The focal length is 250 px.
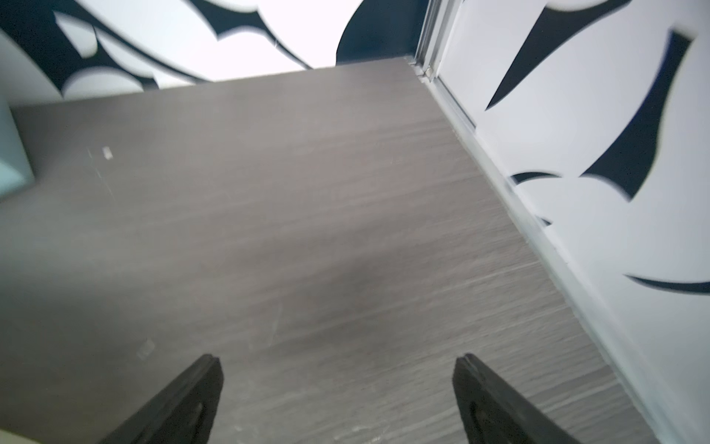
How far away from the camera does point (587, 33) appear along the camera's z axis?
22.3 cm

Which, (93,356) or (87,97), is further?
(87,97)

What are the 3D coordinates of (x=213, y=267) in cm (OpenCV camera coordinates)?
(-11.3, 3.6, 21.4)

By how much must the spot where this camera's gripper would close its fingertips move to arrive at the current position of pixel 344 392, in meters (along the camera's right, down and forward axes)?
(-0.002, 0.059, 0.077)

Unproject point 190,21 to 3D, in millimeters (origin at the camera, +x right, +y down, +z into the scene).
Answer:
(-201, -243, 321)

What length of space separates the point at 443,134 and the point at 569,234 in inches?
6.69

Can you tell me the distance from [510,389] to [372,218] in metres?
0.181

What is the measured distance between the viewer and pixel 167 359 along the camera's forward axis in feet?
0.585

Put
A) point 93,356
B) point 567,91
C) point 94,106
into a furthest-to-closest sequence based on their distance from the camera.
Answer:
point 94,106
point 567,91
point 93,356

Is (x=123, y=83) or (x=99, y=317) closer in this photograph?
(x=99, y=317)

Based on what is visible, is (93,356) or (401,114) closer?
(93,356)

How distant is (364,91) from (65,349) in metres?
0.390

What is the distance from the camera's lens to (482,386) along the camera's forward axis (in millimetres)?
77

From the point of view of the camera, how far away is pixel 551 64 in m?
0.257

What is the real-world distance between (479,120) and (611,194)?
17.3 centimetres

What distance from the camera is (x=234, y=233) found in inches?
9.11

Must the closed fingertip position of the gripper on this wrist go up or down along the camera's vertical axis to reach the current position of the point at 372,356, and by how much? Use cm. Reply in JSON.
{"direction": "down", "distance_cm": 4.1}

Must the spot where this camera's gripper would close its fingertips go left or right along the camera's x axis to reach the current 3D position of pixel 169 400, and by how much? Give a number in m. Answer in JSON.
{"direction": "left", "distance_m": 0.050}

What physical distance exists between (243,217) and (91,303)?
0.129m

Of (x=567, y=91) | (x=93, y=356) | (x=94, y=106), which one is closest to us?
(x=93, y=356)

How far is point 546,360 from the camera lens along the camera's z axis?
189 mm

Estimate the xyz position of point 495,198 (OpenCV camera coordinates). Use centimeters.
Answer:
(16.1, -2.4, 26.8)

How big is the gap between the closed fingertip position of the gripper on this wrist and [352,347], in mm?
99

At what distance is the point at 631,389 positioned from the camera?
0.182 m

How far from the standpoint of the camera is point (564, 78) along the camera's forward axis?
0.814 feet

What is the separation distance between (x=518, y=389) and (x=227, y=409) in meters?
0.203

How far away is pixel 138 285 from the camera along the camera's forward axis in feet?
0.669
